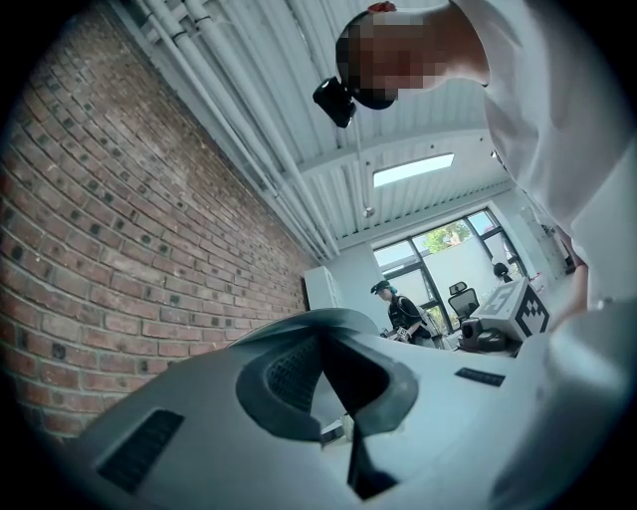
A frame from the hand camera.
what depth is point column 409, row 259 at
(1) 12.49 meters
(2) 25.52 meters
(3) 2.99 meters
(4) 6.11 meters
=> (3)
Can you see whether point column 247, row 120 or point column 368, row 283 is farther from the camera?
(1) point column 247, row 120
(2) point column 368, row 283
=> (2)
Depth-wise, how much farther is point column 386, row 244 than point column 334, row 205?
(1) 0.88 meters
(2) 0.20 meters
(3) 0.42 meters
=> (1)
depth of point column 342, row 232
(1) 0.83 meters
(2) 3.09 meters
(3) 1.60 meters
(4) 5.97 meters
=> (2)
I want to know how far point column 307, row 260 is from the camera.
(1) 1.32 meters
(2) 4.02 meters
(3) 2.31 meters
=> (3)
